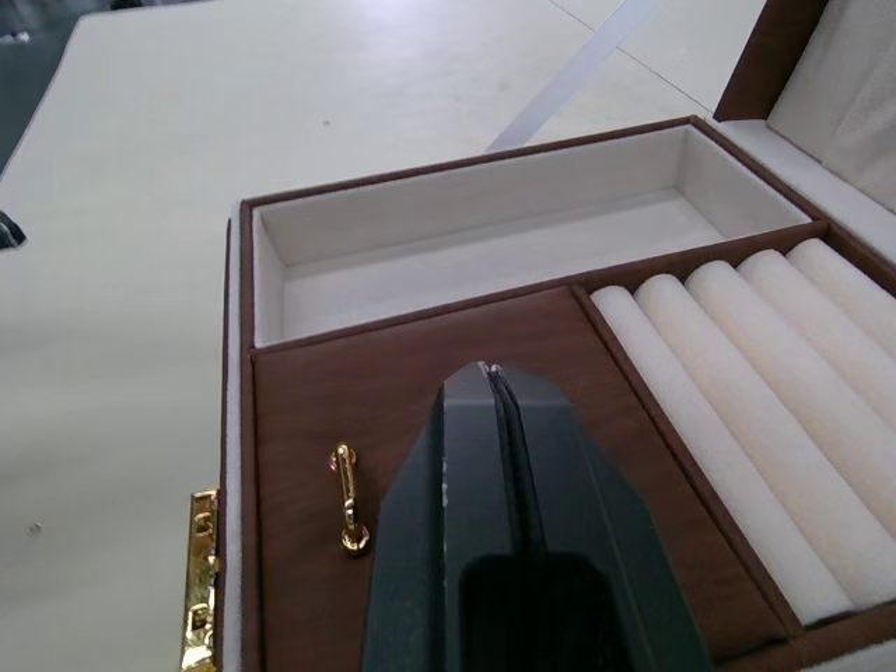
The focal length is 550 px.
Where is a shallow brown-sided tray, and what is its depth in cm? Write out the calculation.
Position in the image: (422, 258)
Endpoints: (254, 278), (743, 168)
Size in the image = sqrt((743 - 254)**2 + (278 - 168)**2) = 501 px
True size ~ 15.2 cm
Distance = focal length * true size / size in the image = 550 * 15.2 / 501 = 16.7 cm
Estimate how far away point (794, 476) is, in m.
0.103
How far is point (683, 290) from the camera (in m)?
0.140
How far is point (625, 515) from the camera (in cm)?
6.4
